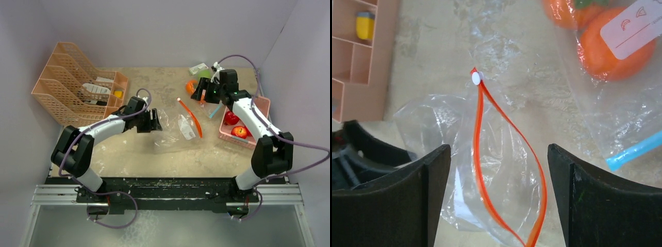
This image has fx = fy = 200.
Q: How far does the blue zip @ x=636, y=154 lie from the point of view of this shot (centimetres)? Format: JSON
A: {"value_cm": 22.3}
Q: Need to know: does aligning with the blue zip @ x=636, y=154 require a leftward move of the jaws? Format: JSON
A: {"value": false}
